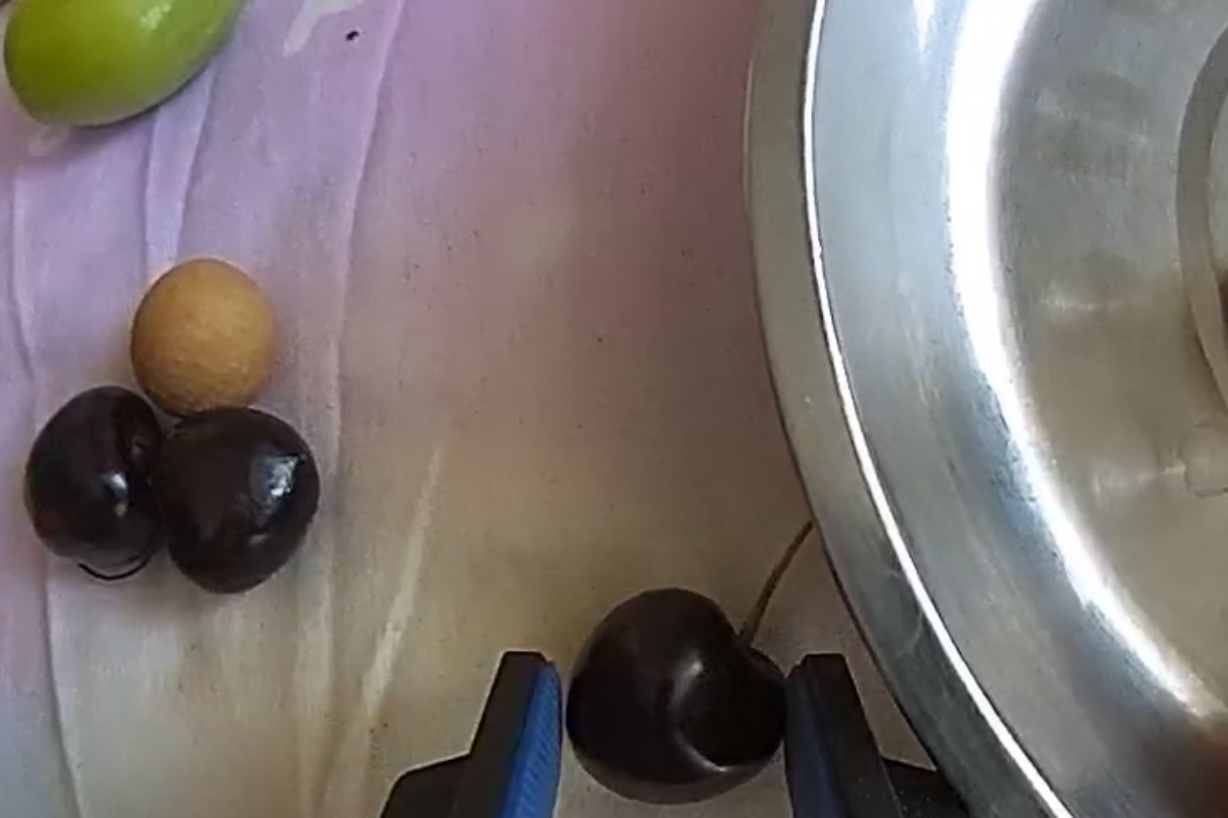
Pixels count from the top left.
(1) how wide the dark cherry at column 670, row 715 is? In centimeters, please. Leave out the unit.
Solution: 2.5
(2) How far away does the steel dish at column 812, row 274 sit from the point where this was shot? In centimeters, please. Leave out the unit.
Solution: 11.1
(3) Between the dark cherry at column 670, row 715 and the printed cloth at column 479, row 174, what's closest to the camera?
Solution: dark cherry
